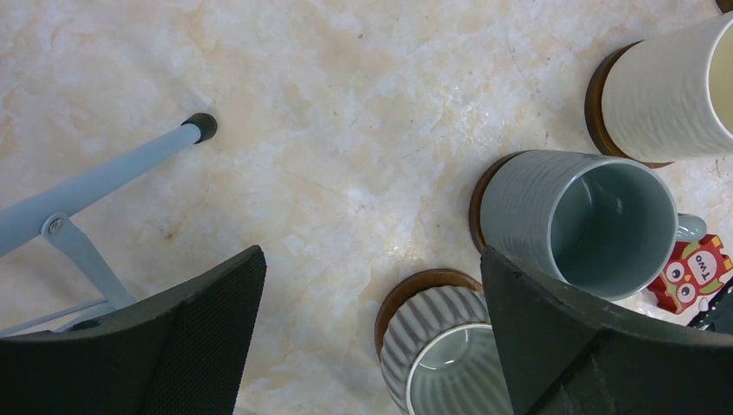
Looking at point (510, 222) and point (670, 267), the one further back is point (670, 267).
The range from the camera to point (276, 179) is 29.3 cm.
Measured in 3D, the distance from point (510, 222) to point (462, 115) is 10.2 cm.
Measured from the camera, point (201, 162) is 28.5 cm away.
The estimated depth of point (186, 329) from the camera is 8.5 cm.
